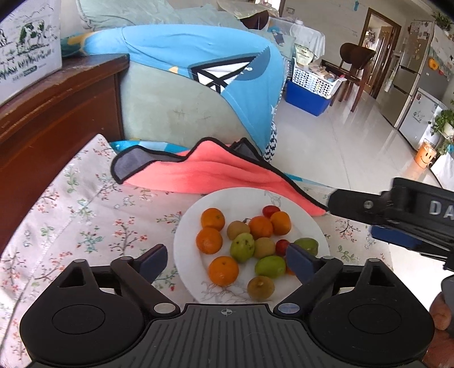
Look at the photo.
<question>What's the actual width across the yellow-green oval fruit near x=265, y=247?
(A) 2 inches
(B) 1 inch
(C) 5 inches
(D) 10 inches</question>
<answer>B</answer>
